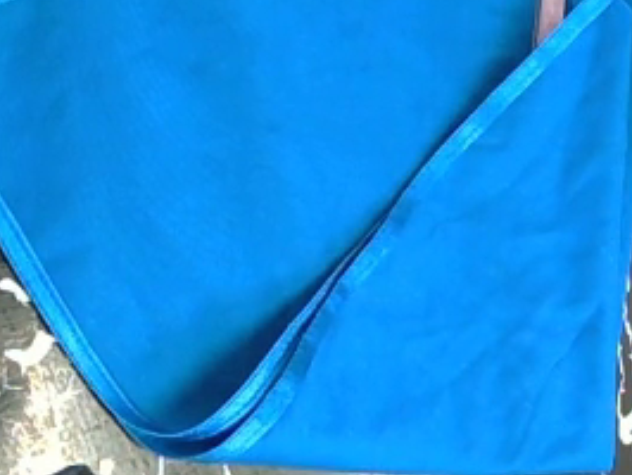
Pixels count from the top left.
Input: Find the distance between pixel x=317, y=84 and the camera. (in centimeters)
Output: approx. 37.7 centimeters
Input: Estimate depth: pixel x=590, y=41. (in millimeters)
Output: approx. 447 millimeters
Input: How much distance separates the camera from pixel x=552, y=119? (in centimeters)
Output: approx. 43.4 centimeters
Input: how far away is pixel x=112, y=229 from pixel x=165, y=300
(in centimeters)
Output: approx. 3.1 centimeters
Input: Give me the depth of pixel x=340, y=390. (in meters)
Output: approx. 0.369 meters
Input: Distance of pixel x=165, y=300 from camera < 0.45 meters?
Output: yes
